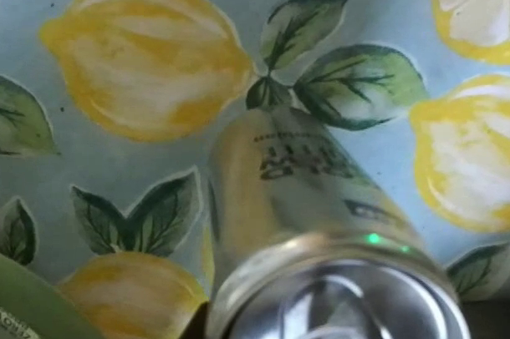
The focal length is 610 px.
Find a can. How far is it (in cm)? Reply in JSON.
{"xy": [339, 336], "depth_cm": 13.0}
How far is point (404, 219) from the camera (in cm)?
15.1
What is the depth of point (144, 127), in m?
0.263
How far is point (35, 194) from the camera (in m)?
0.273
